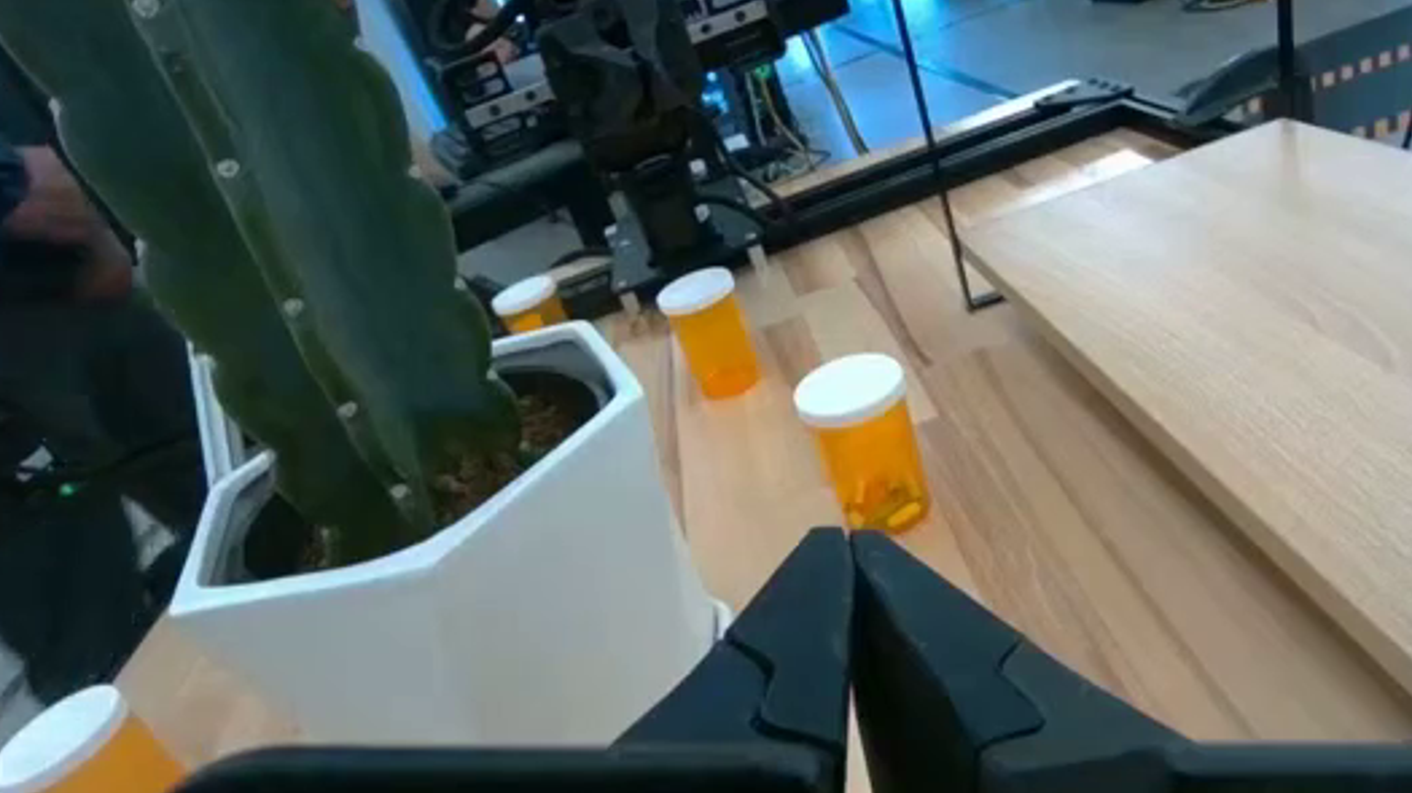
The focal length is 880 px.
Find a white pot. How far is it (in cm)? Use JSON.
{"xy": [504, 635], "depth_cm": 21.6}
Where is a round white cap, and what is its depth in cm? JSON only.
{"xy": [68, 732], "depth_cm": 31.8}
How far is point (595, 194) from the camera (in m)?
1.085
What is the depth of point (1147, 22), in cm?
337.3
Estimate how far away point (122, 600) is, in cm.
56.1
